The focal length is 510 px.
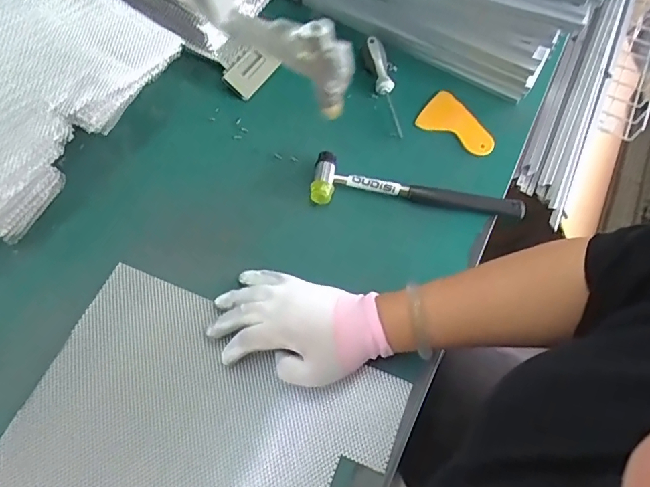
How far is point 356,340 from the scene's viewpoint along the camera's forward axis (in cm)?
47.6

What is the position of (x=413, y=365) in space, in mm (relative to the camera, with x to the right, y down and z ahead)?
(86, 118, 494)

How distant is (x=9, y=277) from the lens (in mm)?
537

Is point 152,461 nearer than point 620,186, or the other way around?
point 152,461

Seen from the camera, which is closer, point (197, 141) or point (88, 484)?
point (88, 484)

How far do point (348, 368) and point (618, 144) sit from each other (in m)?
0.751

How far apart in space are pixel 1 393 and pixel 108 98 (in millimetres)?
326

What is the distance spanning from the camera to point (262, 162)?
2.043ft

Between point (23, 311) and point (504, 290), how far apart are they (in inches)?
19.03

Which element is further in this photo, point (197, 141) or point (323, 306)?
point (197, 141)

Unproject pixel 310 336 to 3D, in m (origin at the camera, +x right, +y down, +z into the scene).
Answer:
(-0.014, 0.086, 0.471)

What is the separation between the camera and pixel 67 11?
1.732 feet

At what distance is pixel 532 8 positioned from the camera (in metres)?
0.553

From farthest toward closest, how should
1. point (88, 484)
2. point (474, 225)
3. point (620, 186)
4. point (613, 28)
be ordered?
point (620, 186)
point (613, 28)
point (474, 225)
point (88, 484)

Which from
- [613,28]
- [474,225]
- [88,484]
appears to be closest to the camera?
[88,484]

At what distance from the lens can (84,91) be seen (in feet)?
1.805

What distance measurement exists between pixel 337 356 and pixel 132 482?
0.217m

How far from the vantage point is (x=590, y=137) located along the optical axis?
88.9 cm

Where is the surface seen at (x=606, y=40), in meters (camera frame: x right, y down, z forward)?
(0.502, -0.362, 0.908)

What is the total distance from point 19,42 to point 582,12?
1.900 ft

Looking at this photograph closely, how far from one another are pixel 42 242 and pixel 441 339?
17.14 inches

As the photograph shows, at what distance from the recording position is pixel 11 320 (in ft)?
1.736

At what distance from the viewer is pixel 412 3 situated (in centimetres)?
60.7
